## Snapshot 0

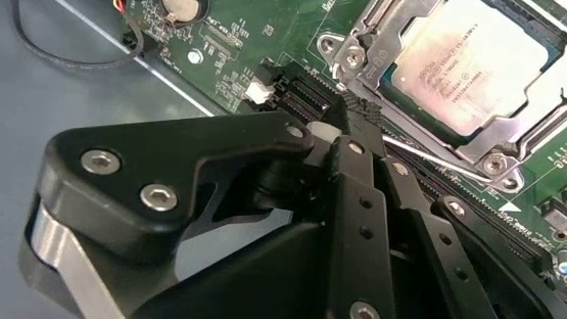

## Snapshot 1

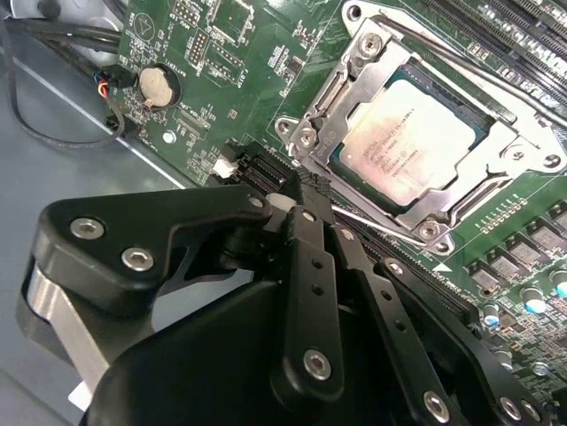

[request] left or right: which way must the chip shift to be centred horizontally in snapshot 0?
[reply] left
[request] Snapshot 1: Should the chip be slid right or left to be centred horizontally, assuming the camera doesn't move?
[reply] left
